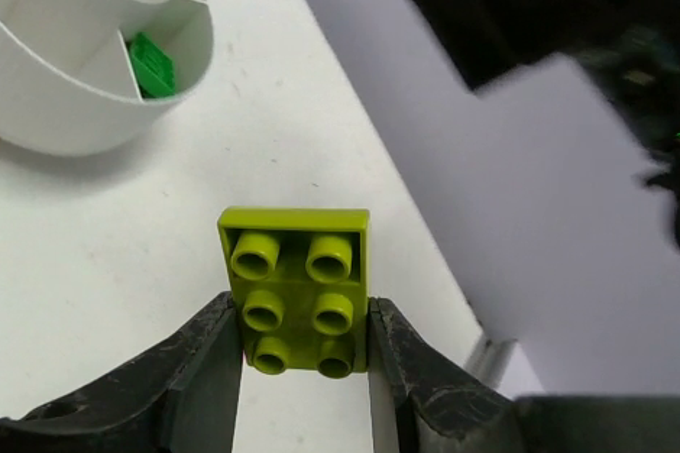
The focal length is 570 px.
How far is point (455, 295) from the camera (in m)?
0.675
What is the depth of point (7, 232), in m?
0.314
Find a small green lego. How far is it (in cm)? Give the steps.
Location: (297, 261)
Opposite edges: (232, 291), (366, 294)
Apparent span = sqrt((366 - 232)^2 + (294 - 291)^2) = 134 px
Actual span ≈ 3.2 cm
Distance = focal length * actual span / apparent span = 570 * 3.2 / 134 = 13.6 cm
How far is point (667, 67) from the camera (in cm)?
27.4
